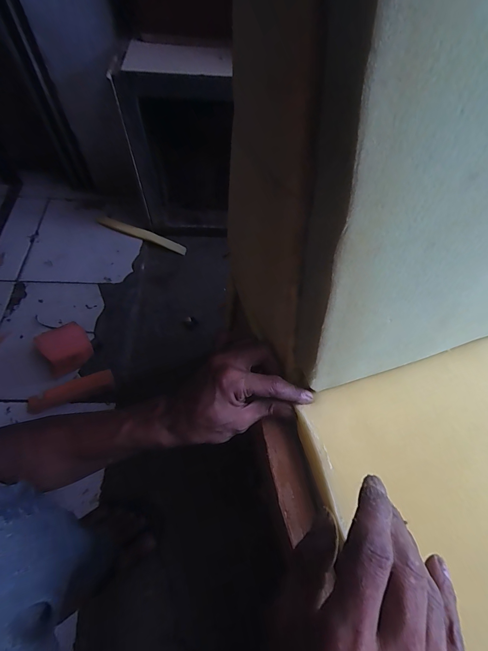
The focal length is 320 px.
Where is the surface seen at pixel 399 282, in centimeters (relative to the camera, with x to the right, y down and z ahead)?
(12.0, -3.3, 25.0)

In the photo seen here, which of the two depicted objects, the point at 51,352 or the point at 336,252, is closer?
the point at 336,252

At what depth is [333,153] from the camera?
17.6 centimetres

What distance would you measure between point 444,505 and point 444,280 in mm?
191

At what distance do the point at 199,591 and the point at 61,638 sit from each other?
0.674 ft

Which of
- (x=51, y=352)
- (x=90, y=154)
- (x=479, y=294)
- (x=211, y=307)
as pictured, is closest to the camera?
(x=479, y=294)

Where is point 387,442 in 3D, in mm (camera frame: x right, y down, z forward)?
(135, 110, 305)

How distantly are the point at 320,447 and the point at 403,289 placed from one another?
15.5 cm

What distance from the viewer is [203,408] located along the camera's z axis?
300 millimetres

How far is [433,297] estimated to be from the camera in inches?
10.77

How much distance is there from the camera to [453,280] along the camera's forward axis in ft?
0.88

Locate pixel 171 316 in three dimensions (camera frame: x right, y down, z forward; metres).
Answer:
(-0.175, -0.022, 0.783)

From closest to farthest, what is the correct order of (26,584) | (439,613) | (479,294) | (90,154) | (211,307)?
1. (439,613)
2. (26,584)
3. (479,294)
4. (211,307)
5. (90,154)

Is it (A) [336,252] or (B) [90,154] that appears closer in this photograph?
(A) [336,252]

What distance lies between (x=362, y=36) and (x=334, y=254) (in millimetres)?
109

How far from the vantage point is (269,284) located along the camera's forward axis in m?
0.29

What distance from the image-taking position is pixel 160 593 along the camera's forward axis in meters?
0.53

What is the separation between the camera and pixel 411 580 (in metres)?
0.16

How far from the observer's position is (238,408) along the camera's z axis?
0.32 metres

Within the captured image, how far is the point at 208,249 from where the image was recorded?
34.71 inches

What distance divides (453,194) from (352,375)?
0.18 m

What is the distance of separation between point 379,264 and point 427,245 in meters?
0.04

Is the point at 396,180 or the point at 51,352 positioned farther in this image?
the point at 51,352
